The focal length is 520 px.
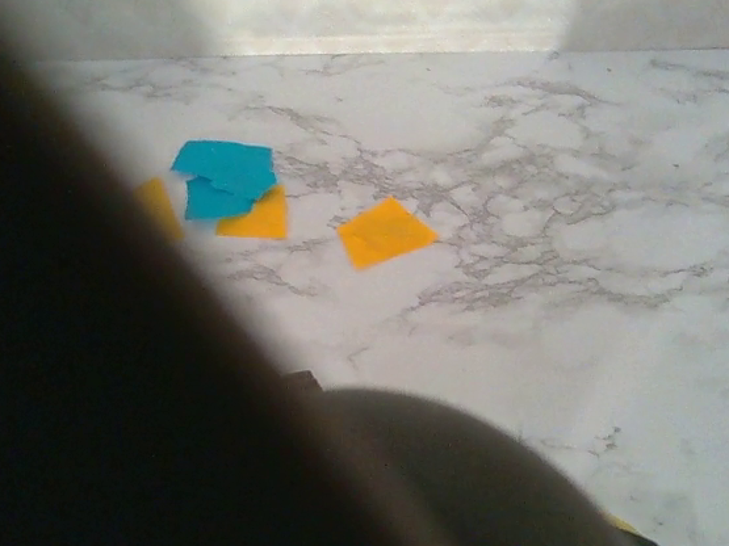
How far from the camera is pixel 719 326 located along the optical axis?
0.327 m

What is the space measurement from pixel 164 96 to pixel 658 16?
1.425 feet

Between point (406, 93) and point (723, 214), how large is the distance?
257 mm

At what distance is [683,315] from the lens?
33.1 cm

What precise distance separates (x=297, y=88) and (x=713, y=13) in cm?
35.5

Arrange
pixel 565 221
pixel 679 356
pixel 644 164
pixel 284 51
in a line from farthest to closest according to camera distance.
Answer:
pixel 284 51
pixel 644 164
pixel 565 221
pixel 679 356

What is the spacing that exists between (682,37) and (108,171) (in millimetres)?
505

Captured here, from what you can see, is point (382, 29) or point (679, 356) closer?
point (679, 356)

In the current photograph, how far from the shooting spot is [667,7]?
17.18 inches

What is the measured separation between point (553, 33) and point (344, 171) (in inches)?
9.10

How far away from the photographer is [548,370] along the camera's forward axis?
31.5cm

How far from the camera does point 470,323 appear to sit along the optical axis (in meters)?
0.333

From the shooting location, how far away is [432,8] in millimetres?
442

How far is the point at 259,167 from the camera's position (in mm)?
408

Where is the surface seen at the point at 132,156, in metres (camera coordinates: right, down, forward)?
(-0.195, -0.097, 0.423)

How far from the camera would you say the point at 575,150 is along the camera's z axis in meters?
0.409

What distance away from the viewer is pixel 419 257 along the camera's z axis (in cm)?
36.1

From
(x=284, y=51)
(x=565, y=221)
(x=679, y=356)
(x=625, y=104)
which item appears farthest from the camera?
(x=284, y=51)

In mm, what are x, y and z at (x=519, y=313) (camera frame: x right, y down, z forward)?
(99, 26, 336)

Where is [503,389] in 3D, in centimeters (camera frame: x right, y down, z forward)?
(8.2, 6.9, 31.0)

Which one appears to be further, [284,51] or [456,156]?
[284,51]

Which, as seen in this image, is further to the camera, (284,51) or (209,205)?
(284,51)

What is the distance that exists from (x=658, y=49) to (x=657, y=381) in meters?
0.322
